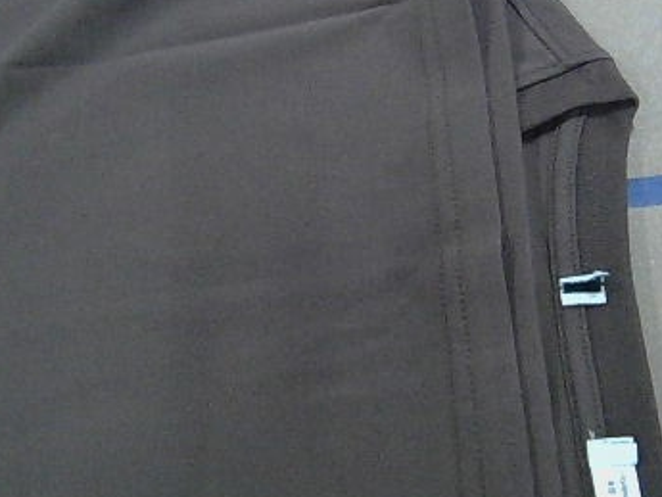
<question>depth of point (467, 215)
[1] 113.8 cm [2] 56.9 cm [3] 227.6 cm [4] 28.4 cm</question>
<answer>4</answer>
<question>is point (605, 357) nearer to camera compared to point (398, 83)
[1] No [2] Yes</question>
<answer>2</answer>
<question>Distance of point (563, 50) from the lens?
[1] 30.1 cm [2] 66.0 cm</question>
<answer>1</answer>
